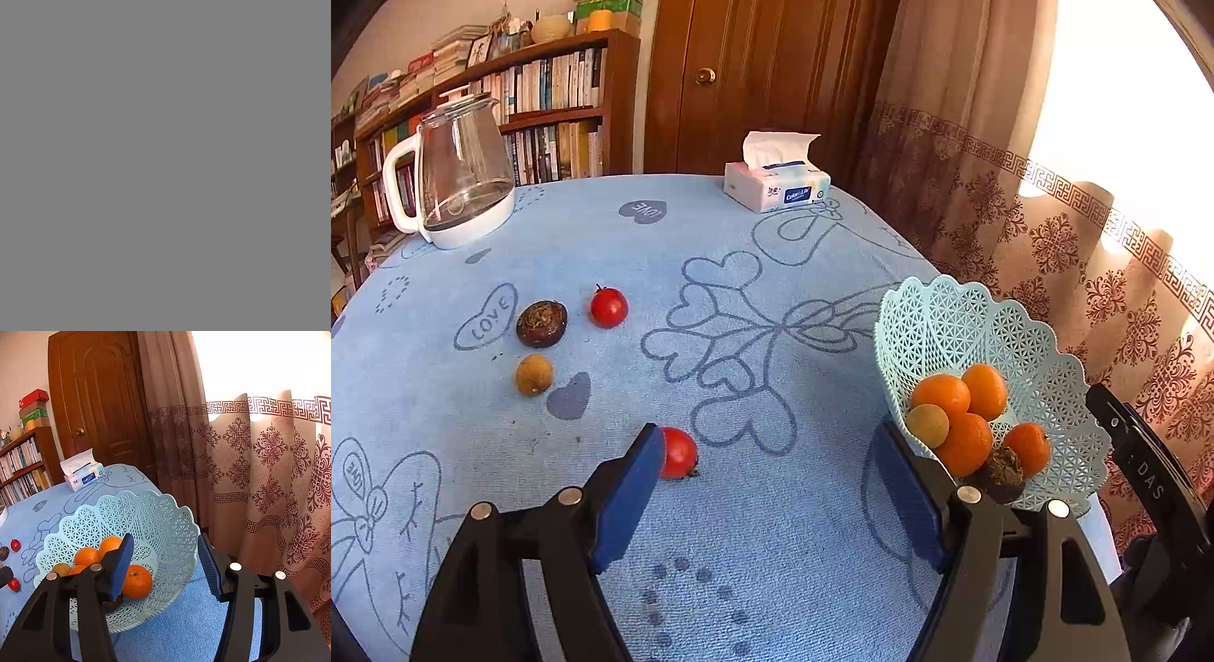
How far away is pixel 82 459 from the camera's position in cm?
46.8

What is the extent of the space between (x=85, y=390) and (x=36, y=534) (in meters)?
1.199

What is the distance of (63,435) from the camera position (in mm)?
1032

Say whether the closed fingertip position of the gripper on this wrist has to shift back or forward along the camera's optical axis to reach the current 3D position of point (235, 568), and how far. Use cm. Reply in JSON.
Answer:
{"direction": "back", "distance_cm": 5.6}

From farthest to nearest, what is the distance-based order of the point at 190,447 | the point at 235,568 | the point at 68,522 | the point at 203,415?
the point at 190,447, the point at 203,415, the point at 68,522, the point at 235,568

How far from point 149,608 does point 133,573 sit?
0.041 m

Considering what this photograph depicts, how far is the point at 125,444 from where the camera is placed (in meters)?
1.213

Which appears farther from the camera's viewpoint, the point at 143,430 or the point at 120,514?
the point at 143,430

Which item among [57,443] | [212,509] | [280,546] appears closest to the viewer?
[280,546]

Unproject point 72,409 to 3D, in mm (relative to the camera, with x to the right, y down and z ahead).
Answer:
(-760, -708, 963)

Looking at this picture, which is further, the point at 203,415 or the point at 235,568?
the point at 203,415

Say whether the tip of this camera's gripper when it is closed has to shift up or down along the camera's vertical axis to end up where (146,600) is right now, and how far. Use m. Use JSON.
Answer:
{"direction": "down", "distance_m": 0.072}

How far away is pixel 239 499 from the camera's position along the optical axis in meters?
0.672

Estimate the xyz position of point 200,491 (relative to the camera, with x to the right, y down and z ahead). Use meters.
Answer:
(0.230, -0.033, 1.006)

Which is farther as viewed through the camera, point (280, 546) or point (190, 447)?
point (190, 447)

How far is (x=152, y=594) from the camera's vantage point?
14.4 centimetres

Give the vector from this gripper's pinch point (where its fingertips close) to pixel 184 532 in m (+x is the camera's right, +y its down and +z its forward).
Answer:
(0.023, 0.006, 0.057)

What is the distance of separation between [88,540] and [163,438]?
0.806 metres

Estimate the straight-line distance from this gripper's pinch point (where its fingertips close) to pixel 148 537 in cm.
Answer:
10.7

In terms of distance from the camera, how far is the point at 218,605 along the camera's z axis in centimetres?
12.3

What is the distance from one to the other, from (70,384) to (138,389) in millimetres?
603

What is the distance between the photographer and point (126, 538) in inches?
4.37

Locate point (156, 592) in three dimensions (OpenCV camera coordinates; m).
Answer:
(-0.009, 0.103, 0.144)

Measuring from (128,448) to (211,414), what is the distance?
859 mm

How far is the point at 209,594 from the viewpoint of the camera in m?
0.137

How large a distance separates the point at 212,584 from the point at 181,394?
2.981 feet

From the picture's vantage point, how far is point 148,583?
142mm
